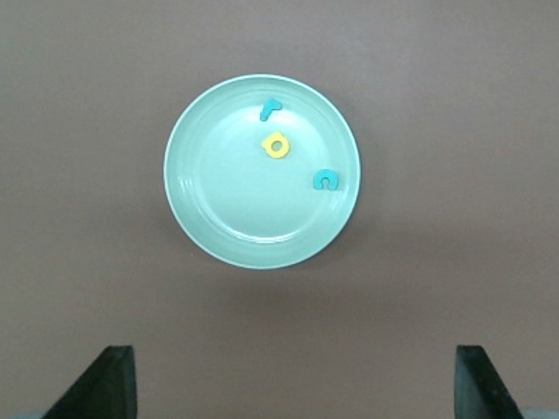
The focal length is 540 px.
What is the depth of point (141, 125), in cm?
57.1
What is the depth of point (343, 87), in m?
0.570
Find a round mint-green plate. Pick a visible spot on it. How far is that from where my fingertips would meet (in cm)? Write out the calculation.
Where the fingertips would meet: pixel (297, 357), depth ≈ 16.4 cm
Round mint-green plate: pixel (250, 206), depth ≈ 57.1 cm
Ahead = object depth - fingertip depth = 57.1 - 16.4 = 40.7 cm
Right of the fingertips ≈ -7.4 cm
Down from the fingertips ≈ -0.6 cm
Straight-line distance = sqrt(ahead^2 + right^2 + down^2) = sqrt(40.7^2 + (-7.4)^2 + (-0.6)^2) = 41.4 cm
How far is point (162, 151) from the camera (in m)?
0.573
